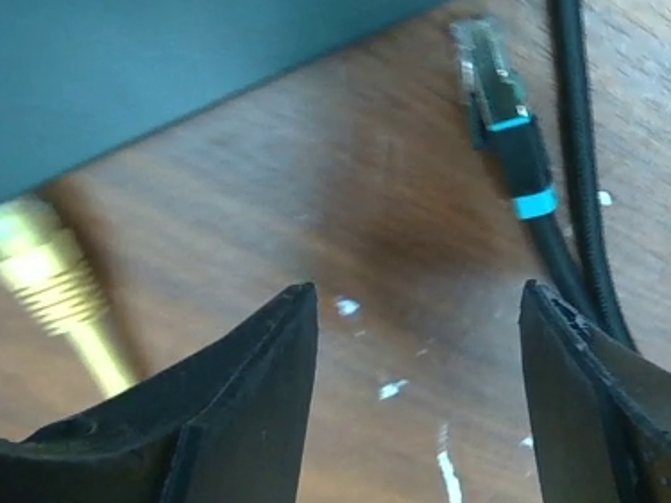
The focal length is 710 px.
Question: depth of the spot at (528, 228)
Report lengths in millimetres. No need to be exact.
Answer: 159

Question: Need to know if the spot at (254, 416) is further from the camera than the spot at (120, 199). (Y/N)
Answer: N

Question: The spot at (142, 13) — depth? Report lengths in millimetres. No need to be exact.
Answer: 134

Question: Guess how far the spot at (512, 81) is from the lens. Report lengths in millimetres. No need to be exact.
Answer: 144

Question: So how far away from us is the spot at (68, 77) in this picture? Report lengths in millimetres. No need to be exact.
Answer: 141

